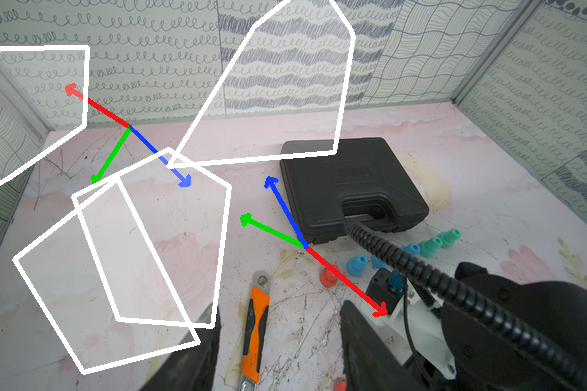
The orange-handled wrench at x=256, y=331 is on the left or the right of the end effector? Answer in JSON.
{"result": "left"}
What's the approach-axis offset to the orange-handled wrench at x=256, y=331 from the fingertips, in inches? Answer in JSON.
{"result_in": 4.6}
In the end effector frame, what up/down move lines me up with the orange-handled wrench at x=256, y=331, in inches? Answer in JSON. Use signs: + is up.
{"up_in": -7.7}
